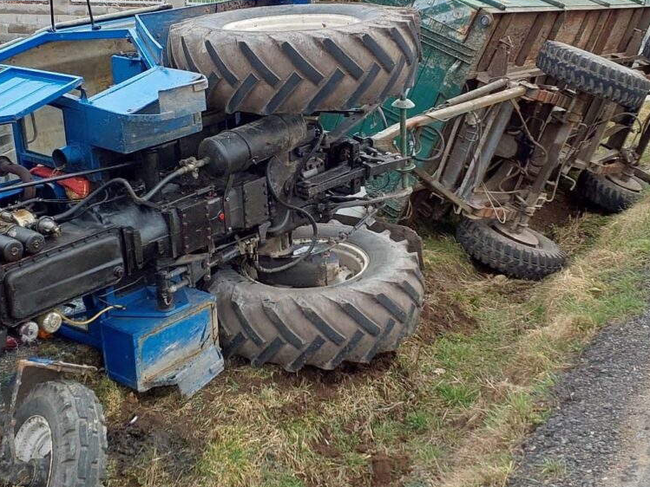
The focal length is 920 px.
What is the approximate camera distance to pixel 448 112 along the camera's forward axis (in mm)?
6201

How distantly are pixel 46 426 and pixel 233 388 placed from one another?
1.28 m

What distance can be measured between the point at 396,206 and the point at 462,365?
6.31ft

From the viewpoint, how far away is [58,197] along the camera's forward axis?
419cm

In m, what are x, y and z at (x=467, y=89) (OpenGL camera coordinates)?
(1.12, 1.22, -7.20)

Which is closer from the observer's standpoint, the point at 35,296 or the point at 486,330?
the point at 35,296

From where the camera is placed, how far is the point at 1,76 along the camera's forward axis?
4.03m

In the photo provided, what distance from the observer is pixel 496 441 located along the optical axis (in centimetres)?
413

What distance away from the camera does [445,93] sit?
279 inches

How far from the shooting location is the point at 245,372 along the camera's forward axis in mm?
4766

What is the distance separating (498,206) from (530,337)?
7.45 ft

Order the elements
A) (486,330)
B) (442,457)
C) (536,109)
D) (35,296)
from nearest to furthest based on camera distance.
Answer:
(35,296) → (442,457) → (486,330) → (536,109)

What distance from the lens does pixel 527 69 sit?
770cm

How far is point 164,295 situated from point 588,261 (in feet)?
12.5

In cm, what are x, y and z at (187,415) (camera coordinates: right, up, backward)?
(-65, -81, -438)

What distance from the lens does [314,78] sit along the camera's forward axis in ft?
13.4

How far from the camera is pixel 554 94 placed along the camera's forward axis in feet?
23.1

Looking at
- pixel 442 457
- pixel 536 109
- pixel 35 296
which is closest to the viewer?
pixel 35 296

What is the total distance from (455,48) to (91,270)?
4114mm

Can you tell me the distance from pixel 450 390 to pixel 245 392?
117cm

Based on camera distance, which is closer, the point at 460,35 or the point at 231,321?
the point at 231,321

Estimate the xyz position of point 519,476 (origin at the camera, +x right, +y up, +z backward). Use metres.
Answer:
(0.77, -0.92, -3.77)
